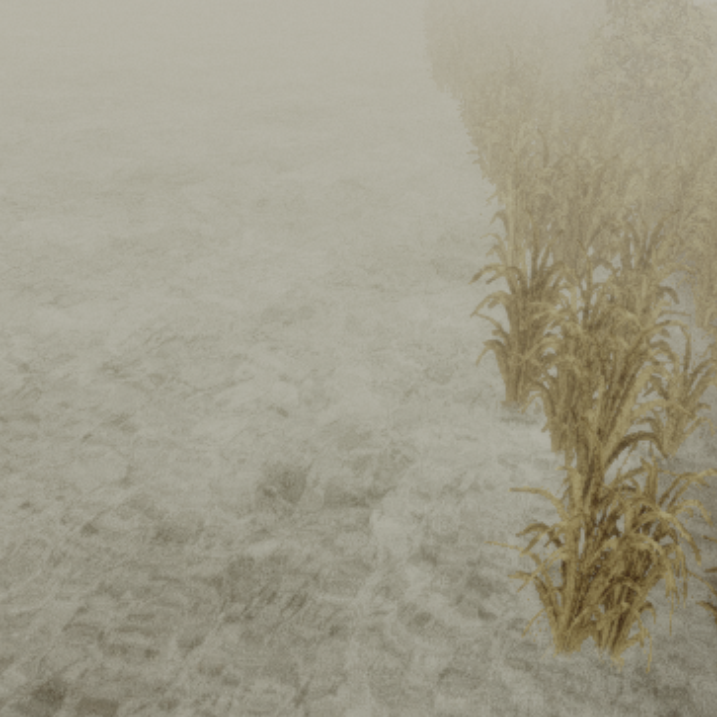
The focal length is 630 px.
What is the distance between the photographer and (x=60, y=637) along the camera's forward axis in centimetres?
448

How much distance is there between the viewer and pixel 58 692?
421 cm

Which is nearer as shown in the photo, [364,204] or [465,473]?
[465,473]

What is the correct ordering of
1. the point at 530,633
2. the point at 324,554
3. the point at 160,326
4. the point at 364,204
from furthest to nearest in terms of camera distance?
the point at 364,204
the point at 160,326
the point at 324,554
the point at 530,633

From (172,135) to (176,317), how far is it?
674 cm

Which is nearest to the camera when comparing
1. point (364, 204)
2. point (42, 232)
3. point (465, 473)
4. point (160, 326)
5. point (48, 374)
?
point (465, 473)

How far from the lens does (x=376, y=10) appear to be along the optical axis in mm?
32844

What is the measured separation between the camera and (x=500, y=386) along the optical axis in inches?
256

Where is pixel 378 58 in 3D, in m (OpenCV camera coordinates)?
(0.71, -10.48, 21.19)

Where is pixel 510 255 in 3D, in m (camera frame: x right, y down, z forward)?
(2.06, -1.39, 8.20)

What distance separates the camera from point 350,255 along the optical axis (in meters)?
8.82

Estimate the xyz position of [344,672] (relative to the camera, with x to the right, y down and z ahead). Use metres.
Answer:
(-0.04, 1.91, 4.22)

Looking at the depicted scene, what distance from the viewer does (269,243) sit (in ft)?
29.5

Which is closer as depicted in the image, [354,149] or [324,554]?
[324,554]

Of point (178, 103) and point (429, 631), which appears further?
point (178, 103)

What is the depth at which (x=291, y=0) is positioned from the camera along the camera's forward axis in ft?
109

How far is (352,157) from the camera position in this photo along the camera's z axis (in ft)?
40.4

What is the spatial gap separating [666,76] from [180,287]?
33.1ft

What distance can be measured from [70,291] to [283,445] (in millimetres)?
3591

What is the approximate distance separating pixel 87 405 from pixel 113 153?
7.01 m

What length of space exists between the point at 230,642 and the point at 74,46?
19594 millimetres

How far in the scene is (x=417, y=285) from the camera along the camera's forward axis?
27.0ft

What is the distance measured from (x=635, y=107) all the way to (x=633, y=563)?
13.5 metres
